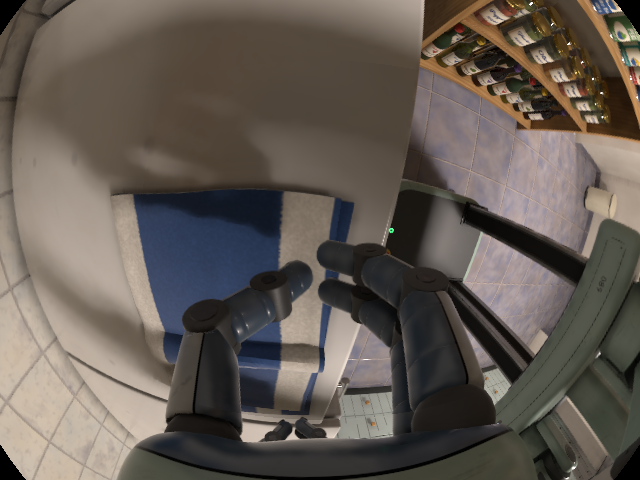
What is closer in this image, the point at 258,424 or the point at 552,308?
the point at 258,424

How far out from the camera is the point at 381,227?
17.4 centimetres

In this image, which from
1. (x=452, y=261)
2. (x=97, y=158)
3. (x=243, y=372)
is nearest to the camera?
(x=97, y=158)

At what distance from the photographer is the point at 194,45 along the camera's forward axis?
0.111 meters

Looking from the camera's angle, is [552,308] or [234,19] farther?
[552,308]

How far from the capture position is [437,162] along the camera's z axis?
3.246 feet

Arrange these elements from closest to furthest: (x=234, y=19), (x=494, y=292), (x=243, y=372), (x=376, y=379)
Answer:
(x=234, y=19) < (x=243, y=372) < (x=494, y=292) < (x=376, y=379)

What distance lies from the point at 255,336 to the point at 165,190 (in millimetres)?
149

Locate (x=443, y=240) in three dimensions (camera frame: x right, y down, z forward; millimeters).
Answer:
(509, 2, 849)

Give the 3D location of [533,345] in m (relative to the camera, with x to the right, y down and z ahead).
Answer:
(2.673, 1.321, 1.748)

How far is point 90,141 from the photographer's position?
0.122 metres

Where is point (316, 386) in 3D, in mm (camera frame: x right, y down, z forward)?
(-4, 179, 241)

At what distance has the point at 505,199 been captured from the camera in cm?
108.7

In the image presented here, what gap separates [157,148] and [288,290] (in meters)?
0.150

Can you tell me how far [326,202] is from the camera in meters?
0.153

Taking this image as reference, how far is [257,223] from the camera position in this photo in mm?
156

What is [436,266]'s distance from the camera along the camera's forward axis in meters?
0.890

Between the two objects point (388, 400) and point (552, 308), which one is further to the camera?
point (552, 308)

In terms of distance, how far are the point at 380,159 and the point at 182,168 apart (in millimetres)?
148

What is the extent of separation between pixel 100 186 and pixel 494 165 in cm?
154.2

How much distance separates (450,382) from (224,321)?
73mm

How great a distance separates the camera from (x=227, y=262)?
0.540 feet

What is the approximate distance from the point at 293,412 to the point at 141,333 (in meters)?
0.226
